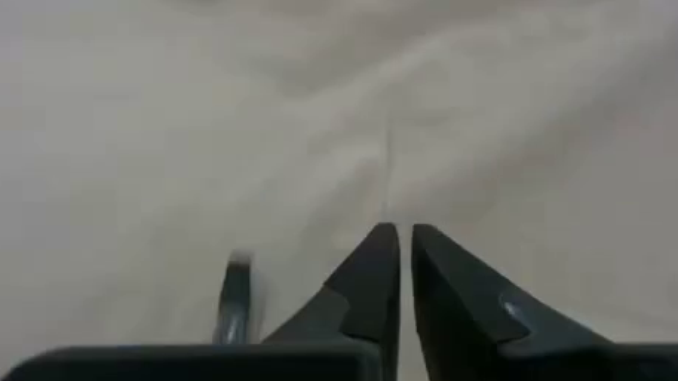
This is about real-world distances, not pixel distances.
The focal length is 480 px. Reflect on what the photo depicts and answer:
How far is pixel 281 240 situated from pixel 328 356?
0.175 meters

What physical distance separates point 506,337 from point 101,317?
0.539 ft

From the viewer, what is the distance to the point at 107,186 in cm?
21.6

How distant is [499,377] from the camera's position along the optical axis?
0.054m

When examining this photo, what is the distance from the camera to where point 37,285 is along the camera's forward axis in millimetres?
185

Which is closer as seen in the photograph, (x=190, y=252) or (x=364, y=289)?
(x=364, y=289)

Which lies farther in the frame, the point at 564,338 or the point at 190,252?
the point at 190,252

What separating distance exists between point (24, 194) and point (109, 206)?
35mm

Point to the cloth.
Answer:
(327, 88)

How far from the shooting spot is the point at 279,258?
204mm

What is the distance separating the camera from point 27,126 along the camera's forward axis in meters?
0.230

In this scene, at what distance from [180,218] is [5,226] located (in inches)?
2.64

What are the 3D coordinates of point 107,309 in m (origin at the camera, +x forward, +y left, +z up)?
(0.183, 0.085, -0.044)

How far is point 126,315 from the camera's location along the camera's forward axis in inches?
7.19

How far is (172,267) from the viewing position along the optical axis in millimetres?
197

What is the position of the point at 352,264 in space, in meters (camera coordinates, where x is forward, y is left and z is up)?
(0.085, -0.002, -0.013)

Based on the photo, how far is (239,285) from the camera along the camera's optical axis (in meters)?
0.192

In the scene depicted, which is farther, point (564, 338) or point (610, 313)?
point (610, 313)
